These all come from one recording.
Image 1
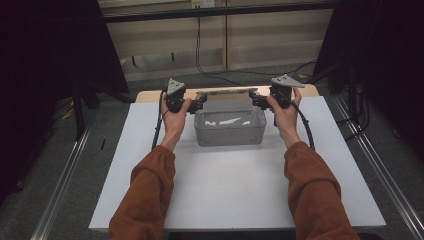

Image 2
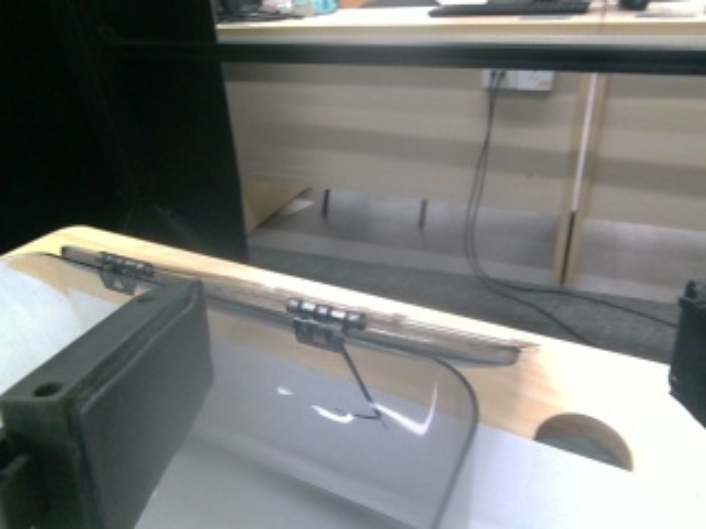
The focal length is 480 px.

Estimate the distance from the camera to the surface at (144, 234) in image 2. approximately 1.51m
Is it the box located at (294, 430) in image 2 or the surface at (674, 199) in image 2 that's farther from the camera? the surface at (674, 199) in image 2
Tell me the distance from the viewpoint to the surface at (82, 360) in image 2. approximately 0.07m
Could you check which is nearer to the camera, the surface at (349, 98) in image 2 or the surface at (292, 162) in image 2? the surface at (349, 98) in image 2
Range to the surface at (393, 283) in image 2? approximately 1.53m
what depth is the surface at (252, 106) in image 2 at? approximately 1.56m
